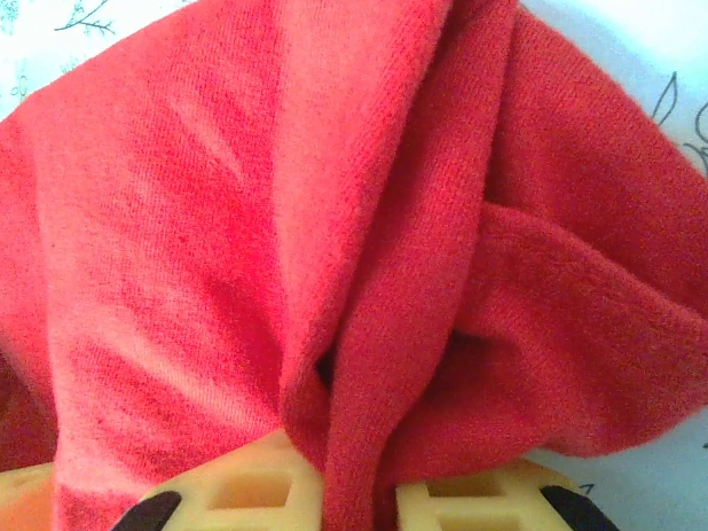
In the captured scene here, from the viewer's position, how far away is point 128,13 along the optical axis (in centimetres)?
14.7

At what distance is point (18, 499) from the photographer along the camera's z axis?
10.6 cm

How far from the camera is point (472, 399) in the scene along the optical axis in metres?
0.070

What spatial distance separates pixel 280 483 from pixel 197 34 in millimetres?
87

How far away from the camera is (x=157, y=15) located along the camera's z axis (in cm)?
13.7

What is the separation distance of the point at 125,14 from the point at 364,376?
0.152 m

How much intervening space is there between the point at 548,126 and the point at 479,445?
4.9 cm

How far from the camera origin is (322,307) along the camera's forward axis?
0.069 meters

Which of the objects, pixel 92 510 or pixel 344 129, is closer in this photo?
pixel 344 129

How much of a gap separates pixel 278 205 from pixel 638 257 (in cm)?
6.2

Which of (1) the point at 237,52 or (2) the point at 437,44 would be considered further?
(1) the point at 237,52

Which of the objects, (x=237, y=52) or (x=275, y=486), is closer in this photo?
(x=275, y=486)

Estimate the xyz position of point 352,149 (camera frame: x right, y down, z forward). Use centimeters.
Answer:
(0.0, -1.7, 6.7)

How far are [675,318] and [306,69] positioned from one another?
71 millimetres

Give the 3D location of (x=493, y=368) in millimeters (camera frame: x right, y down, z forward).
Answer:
(22, 17, 72)

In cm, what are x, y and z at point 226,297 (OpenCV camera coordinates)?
(-2.7, 0.7, 9.5)

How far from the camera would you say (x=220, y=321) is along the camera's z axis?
9.5 cm

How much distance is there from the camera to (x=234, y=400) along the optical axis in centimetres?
9.2

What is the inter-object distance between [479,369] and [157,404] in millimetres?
71

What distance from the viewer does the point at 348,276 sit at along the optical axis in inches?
2.68

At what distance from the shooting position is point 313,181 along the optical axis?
0.075 meters
